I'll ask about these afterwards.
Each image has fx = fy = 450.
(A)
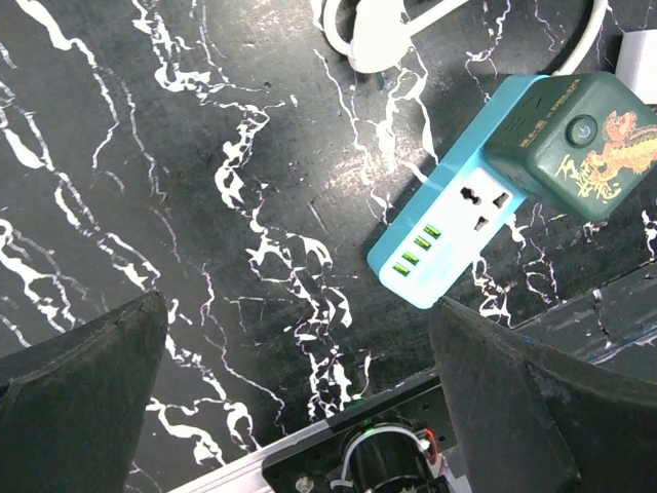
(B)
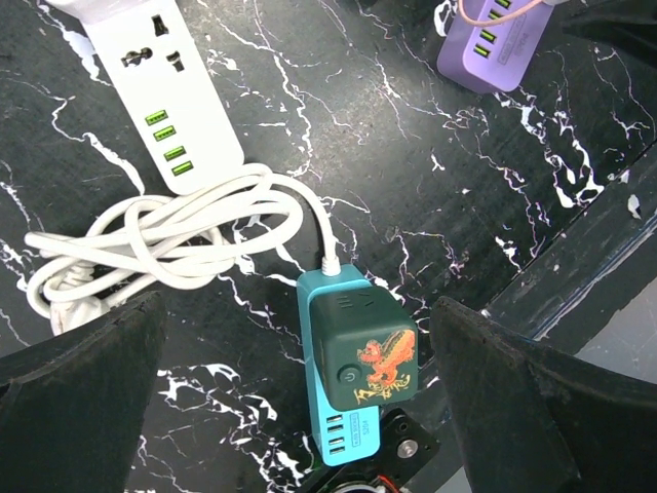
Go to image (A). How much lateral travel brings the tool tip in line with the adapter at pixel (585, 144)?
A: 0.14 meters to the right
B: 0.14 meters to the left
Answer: A: 0.14 meters to the right
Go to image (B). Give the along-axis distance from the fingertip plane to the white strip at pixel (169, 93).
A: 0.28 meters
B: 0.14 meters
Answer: B: 0.14 meters
